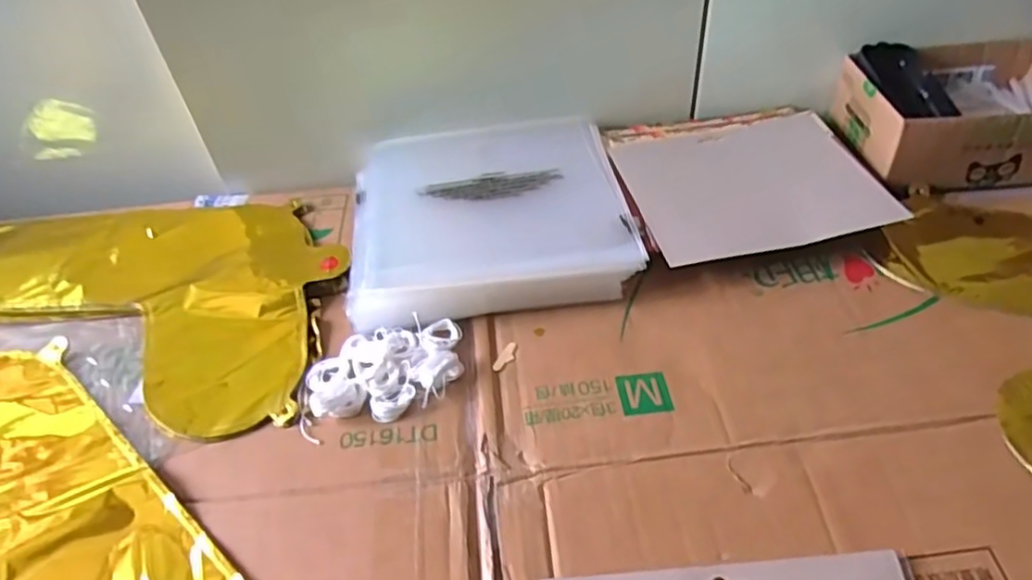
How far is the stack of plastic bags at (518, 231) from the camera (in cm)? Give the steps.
Opposite edges: (346, 297), (649, 256)
Physical size ≈ 25.6 cm
Apparent size = √((649 - 346)² + (297 - 256)²) = 306 px
Focal length ≈ 680 px
Depth = focal length × physical size / apparent size = 680 × 25.6 / 306 = 56.9 cm
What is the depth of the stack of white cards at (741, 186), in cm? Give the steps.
Opposite edges: (607, 135), (911, 215)
Physical size ≈ 26.5 cm
Apparent size = √((911 - 607)² + (215 - 135)²) = 314 px
Depth = focal length × physical size / apparent size = 680 × 26.5 / 314 = 57.4 cm
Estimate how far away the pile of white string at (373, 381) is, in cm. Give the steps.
Opposite edges: (299, 395), (461, 338)
Physical size ≈ 11.9 cm
Apparent size = √((461 - 299)² + (395 - 338)²) = 172 px
Depth = focal length × physical size / apparent size = 680 × 11.9 / 172 = 47.0 cm
